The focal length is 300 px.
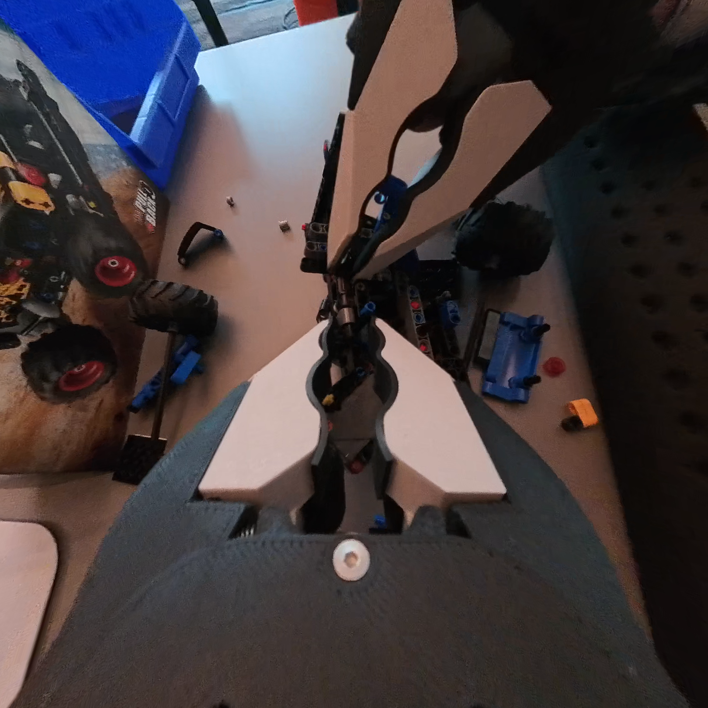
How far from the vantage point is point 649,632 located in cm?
13.5

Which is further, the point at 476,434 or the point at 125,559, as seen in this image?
the point at 476,434

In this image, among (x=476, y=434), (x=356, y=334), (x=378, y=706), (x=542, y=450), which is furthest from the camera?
(x=542, y=450)

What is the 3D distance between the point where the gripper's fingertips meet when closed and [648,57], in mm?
217

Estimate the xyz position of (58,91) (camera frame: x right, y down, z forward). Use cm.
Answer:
(-20.5, -18.2, 20.6)

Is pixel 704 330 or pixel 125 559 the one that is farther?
pixel 704 330

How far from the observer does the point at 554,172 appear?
0.217m

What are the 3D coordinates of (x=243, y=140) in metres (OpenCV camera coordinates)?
(-0.118, -0.227, 0.317)

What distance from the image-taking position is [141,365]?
0.242 m

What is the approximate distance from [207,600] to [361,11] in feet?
0.520

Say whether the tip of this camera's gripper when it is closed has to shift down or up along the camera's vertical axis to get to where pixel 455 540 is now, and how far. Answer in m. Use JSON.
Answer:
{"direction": "down", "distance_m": 0.048}

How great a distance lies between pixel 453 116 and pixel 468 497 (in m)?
0.140

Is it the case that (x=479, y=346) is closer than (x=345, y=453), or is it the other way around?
(x=345, y=453)

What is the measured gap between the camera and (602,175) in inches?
7.78

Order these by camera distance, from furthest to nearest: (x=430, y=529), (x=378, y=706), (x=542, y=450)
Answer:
(x=542, y=450), (x=430, y=529), (x=378, y=706)

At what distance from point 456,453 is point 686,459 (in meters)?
0.148

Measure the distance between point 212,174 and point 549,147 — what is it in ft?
1.026

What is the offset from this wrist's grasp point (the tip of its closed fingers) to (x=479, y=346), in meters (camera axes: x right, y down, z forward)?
(0.079, 0.011, 0.035)

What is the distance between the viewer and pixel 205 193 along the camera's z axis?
300mm

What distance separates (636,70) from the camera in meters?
0.169

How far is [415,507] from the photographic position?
0.226 feet

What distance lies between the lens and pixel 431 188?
12.2 centimetres

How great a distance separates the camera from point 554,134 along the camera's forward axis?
113 millimetres

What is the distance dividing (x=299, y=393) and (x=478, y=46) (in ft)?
0.452

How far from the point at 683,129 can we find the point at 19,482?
0.532m

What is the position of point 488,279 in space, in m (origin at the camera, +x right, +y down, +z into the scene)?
(0.095, -0.053, 0.210)

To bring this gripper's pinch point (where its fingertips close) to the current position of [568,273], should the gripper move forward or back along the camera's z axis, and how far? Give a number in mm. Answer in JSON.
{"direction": "forward", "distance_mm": 48}
